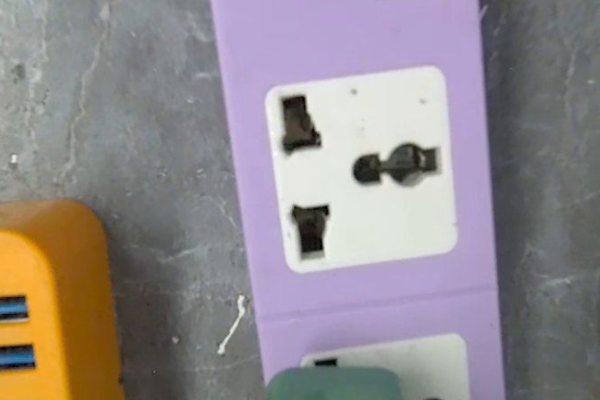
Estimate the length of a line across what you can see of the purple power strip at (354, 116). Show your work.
Actual size ≈ 4.8 cm
Opposite edges: (228, 125), (485, 107)
Apparent size = sqrt((485 - 228)^2 + (125 - 107)^2) = 258 px
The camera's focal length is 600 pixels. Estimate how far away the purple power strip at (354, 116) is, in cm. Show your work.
Depth = focal length * actual size / apparent size = 600 * 4.8 / 258 = 11.2 cm
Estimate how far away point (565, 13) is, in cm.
14.0
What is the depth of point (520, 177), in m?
0.147
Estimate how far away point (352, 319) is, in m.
0.118
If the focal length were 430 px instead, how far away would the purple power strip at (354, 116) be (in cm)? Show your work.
Depth = focal length * actual size / apparent size = 430 * 4.8 / 258 = 8.0 cm
